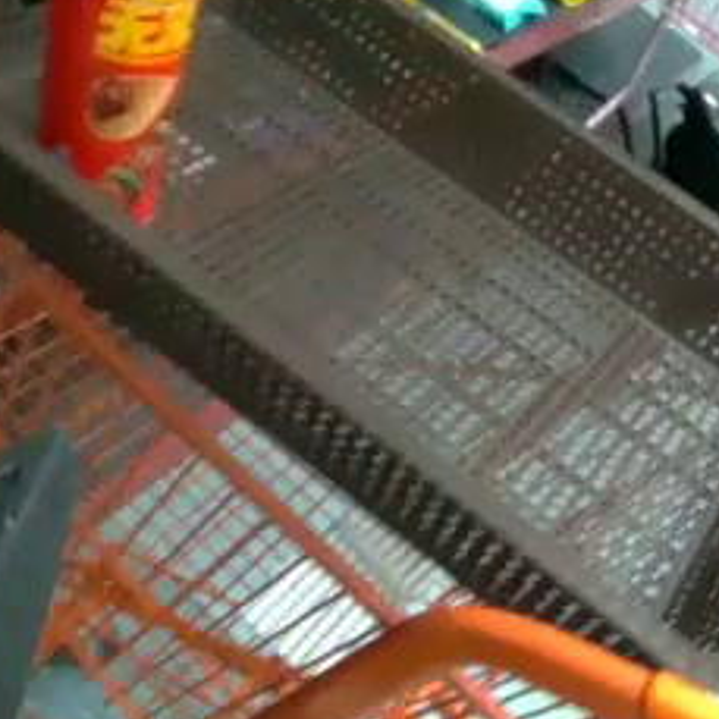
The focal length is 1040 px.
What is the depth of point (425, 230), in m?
0.660
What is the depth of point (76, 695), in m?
1.087
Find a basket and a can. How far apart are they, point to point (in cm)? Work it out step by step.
Basket: pixel (469, 337), depth ~ 61.6 cm
Can: pixel (124, 54), depth ~ 47.5 cm
Gap across the image ~ 20.1 cm
Depth gap = 61.6 - 47.5 = 14.1 cm
Straight-line distance = sqrt(gap across the image**2 + depth gap**2) = sqrt(20.1**2 + 14.1**2) = 24.6 cm
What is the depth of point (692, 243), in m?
0.643
